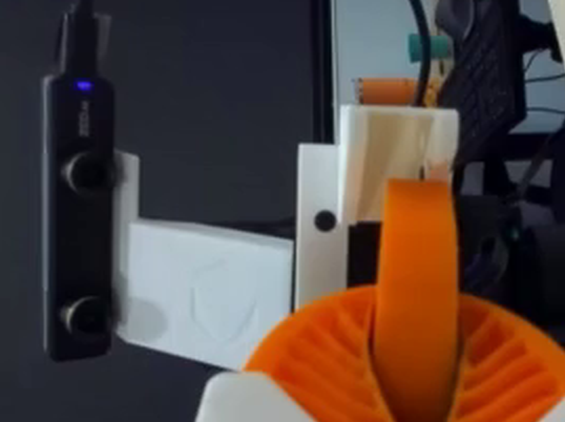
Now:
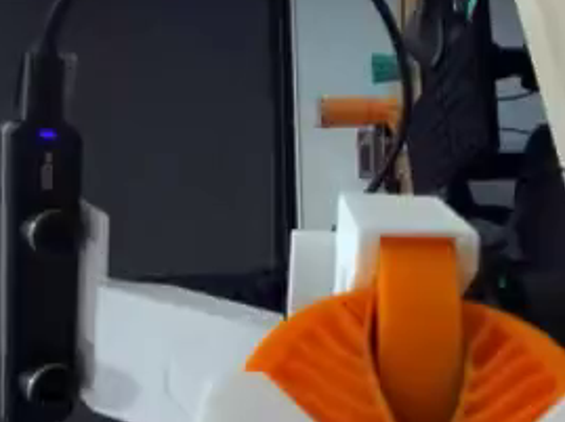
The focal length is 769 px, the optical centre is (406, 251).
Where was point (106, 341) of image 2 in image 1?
[138, 274]
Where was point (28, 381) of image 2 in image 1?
[67, 312]
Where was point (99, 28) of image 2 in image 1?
[144, 11]
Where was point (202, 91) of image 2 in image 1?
[243, 73]
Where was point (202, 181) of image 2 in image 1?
[243, 161]
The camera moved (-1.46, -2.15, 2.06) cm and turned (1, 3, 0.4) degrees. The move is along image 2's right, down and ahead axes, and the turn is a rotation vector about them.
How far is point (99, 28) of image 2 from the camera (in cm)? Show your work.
Match in image 1: (144, 11)
Lens distortion: small
Without the rotation = (144, 11) rotated by (-1, -3, -0.4) degrees = (98, 23)
Shift in y = 23 - 28 = -5 px, too small to triangulate
Depth ≈ 256.2 cm
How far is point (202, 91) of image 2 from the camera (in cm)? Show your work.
Match in image 1: (243, 73)
Lens distortion: small
Without the rotation = (243, 73) rotated by (-1, -3, -0.4) degrees = (200, 86)
Shift in y = 86 - 91 = -5 px, too small to triangulate
Depth ≈ 252.2 cm
